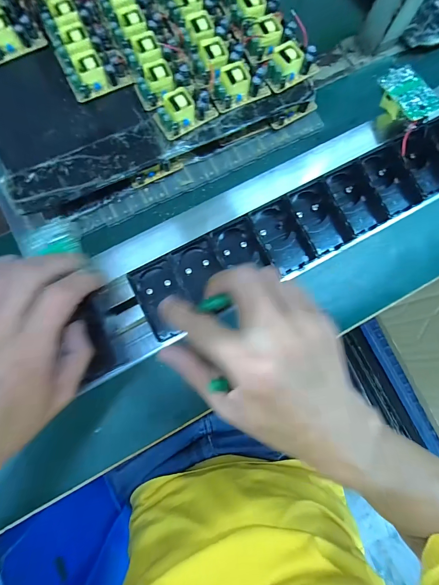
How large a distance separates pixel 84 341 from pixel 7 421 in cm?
7.8

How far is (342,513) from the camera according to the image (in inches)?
15.52

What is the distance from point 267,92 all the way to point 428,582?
481mm

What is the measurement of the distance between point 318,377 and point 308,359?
0.049ft

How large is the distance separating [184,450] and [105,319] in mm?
279

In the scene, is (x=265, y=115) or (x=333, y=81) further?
(x=333, y=81)

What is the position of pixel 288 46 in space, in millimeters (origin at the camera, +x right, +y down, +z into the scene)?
(76, -273, 314)

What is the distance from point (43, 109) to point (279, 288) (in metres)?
0.334

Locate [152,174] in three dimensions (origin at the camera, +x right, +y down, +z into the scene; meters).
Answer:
(-0.078, -0.138, 0.333)

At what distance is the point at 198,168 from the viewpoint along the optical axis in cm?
34.6

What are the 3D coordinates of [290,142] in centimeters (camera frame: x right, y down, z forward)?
(8.9, -19.0, 36.0)

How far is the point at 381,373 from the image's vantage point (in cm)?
72.4

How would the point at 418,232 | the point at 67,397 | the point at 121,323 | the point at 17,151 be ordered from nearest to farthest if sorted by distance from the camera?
the point at 67,397
the point at 121,323
the point at 17,151
the point at 418,232

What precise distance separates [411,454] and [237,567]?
0.213m

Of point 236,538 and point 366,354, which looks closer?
point 236,538

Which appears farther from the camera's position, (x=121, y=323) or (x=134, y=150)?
(x=134, y=150)

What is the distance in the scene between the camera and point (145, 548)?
37.6cm

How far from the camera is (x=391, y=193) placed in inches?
11.76

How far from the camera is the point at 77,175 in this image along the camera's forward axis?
30.7 centimetres

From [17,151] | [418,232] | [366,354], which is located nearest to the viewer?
[17,151]

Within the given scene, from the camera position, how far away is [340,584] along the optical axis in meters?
0.269

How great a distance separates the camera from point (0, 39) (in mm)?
309

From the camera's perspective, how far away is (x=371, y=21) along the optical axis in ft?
1.196
